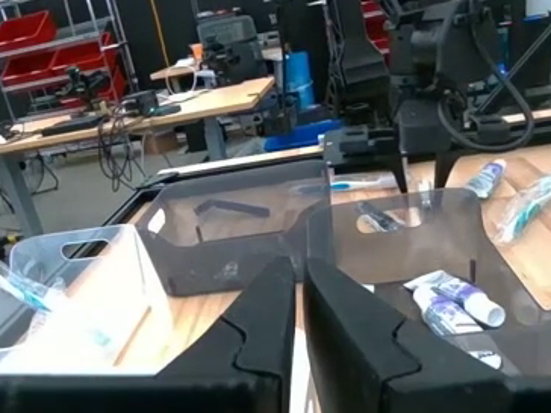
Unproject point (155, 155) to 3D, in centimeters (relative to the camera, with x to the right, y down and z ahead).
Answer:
(-96.3, -41.1, 386.5)

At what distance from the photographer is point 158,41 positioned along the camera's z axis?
4.593 metres

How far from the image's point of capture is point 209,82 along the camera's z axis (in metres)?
2.689

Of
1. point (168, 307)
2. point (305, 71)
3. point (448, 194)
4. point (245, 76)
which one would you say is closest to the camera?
point (448, 194)

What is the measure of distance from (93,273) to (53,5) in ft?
16.692

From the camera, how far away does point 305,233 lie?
45.1 centimetres

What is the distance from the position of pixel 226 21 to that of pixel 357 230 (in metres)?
3.330

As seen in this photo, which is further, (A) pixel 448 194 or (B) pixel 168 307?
(B) pixel 168 307

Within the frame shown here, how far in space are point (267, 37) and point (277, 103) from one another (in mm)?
2065

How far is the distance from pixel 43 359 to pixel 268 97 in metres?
2.039

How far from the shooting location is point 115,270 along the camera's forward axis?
450 millimetres

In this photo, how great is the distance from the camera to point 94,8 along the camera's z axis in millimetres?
4574

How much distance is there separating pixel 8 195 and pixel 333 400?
2952 mm

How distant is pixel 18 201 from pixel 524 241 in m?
2.698

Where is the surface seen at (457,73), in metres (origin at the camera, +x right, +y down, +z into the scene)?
(0.165, -0.121, 0.449)

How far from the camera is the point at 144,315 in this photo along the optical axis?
47.0 cm

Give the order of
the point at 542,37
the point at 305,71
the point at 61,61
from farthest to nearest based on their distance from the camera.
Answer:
the point at 61,61 → the point at 305,71 → the point at 542,37

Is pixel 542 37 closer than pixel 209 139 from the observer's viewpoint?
Yes

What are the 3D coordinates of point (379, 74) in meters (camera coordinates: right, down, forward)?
(0.142, -0.181, 0.677)

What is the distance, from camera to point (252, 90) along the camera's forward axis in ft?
7.314

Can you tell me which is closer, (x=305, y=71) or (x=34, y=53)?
(x=305, y=71)

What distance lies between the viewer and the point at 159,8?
14.831ft

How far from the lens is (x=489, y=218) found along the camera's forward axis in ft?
1.723
